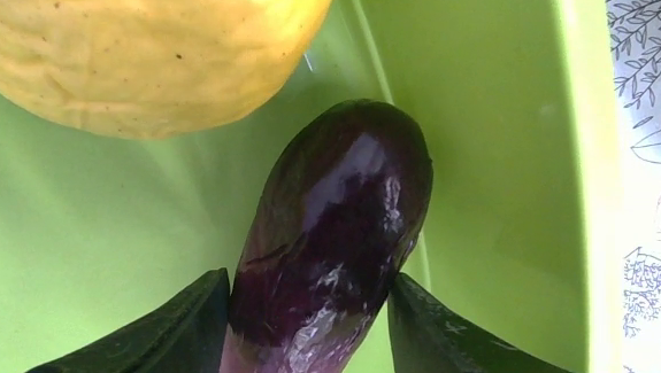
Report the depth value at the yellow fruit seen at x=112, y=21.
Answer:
About 2.8 in.
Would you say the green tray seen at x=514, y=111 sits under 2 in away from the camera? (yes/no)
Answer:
No.
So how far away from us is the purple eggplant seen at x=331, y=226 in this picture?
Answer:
About 4.5 in from the camera.
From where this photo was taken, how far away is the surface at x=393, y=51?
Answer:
About 5.0 in.
